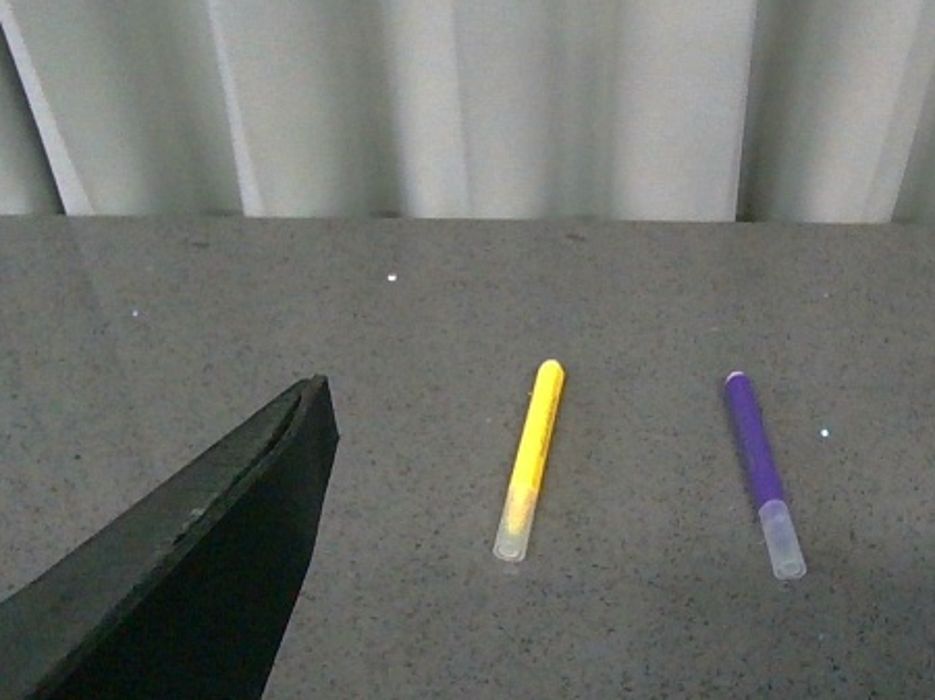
### wrist cam: the purple pen at 769,495 above or below the jaws' center line, how far
Give it in mm.
Down by 254 mm.

### How far do I shift left or right to line up with the purple pen at 769,495? Give it in mm.
Right by 87 mm.

### Still short of the purple pen at 769,495 after the jaws advance 100 mm straight ahead?
Yes.

